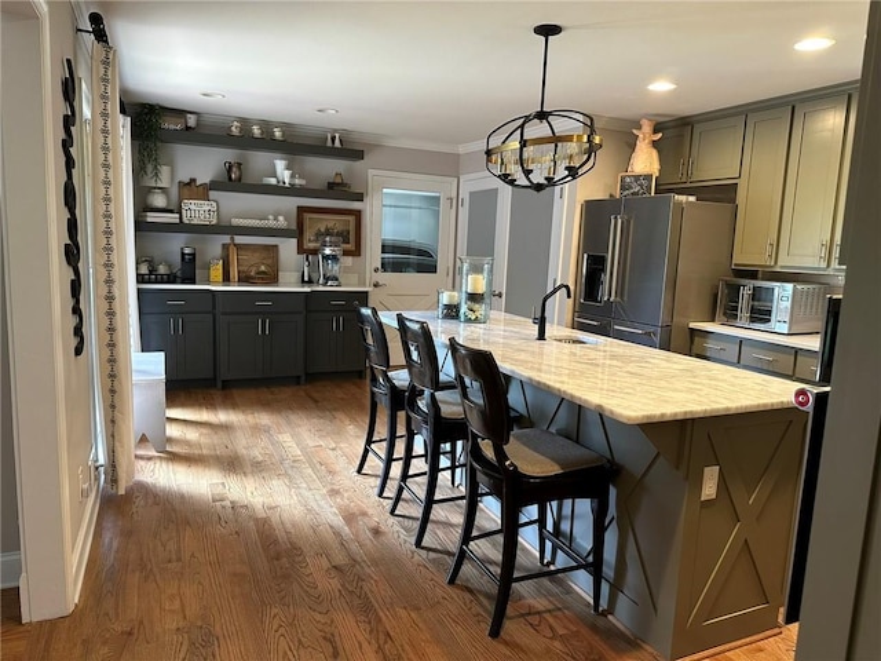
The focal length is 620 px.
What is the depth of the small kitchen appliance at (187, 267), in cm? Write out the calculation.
Opposite edges: (188, 245), (187, 283)
Physical span ≈ 33.0 cm
Span in pixels = √((188 - 187)² + (283 - 245)²) = 38 px
Depth = focal length × physical span / span in pixels = 620 × 33.0 / 38 = 538.4 cm
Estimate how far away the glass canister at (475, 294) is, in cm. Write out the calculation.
Opposite edges: (475, 256), (474, 323)
Physical span ≈ 38.7 cm
Span in pixels = √((475 - 474)² + (323 - 256)²) = 67 px
Depth = focal length × physical span / span in pixels = 620 × 38.7 / 67 = 358.1 cm
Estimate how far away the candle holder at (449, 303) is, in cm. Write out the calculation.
Opposite edges: (449, 290), (449, 319)
Physical span ≈ 17.9 cm
Span in pixels = 319 - 290 = 29 px
Depth = focal length × physical span / span in pixels = 620 × 17.9 / 29 = 382.7 cm
